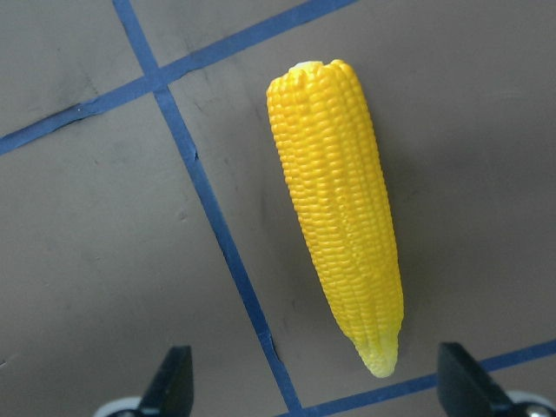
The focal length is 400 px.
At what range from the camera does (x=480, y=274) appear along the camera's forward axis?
24.7cm

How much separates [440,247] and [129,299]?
205 mm

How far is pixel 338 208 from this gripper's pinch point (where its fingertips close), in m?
0.074

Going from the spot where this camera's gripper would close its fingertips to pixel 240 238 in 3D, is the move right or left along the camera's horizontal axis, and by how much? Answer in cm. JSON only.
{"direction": "left", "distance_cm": 3.8}

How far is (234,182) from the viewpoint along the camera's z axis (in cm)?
24.9

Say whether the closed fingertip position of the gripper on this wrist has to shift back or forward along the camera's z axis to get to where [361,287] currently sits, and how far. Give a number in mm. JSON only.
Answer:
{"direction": "forward", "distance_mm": 52}

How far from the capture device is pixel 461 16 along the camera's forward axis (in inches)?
8.63

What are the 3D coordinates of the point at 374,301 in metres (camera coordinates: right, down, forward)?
(0.050, 0.051, 0.216)

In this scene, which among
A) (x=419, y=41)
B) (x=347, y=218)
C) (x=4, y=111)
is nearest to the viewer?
(x=347, y=218)

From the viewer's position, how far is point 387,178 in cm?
24.1

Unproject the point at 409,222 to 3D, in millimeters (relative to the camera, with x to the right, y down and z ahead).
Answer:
(78, 9, 245)

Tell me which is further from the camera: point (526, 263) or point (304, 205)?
point (526, 263)

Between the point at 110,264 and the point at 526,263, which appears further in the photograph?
the point at 110,264

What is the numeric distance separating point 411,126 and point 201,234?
5.67 inches

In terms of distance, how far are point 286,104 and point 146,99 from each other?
0.320 ft

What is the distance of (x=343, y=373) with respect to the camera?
10.56 inches

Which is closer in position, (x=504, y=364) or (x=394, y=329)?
(x=394, y=329)

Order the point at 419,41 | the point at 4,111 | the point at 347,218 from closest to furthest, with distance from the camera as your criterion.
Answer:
the point at 347,218 < the point at 419,41 < the point at 4,111

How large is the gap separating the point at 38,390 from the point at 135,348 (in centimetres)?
8.6

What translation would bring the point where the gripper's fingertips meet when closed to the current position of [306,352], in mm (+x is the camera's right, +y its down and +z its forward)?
(4, 38, 107)

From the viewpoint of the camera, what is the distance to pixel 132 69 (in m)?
0.240

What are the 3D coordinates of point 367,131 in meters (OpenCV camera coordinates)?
(0.044, -0.039, 0.204)

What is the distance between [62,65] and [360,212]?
0.651 feet

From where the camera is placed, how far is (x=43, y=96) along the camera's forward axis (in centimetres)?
24.8

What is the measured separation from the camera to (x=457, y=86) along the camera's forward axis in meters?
0.226

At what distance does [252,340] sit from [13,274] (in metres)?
0.170

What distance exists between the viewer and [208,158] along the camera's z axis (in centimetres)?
24.7
